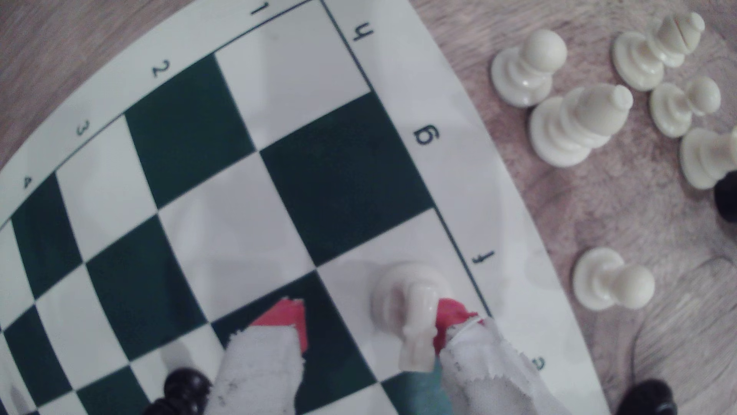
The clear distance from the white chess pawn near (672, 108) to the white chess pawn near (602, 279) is 4.3cm.
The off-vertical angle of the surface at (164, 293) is 90°.
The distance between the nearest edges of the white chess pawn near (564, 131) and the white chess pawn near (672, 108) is 3.1cm.
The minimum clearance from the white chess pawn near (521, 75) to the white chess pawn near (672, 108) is 3.8cm.
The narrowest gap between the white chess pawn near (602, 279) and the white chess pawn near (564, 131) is 2.5cm.
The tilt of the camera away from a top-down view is 3°.
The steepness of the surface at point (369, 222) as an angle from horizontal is 0°.
